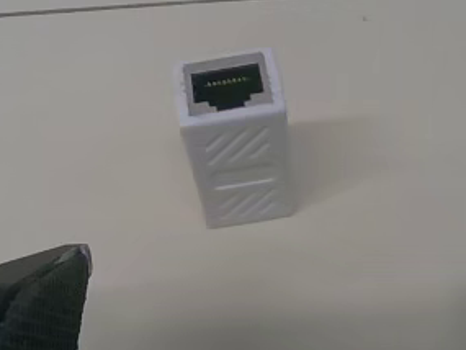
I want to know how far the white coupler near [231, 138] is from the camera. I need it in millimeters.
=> around 124mm
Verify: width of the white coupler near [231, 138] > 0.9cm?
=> yep
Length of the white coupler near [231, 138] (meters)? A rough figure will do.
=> around 0.04m
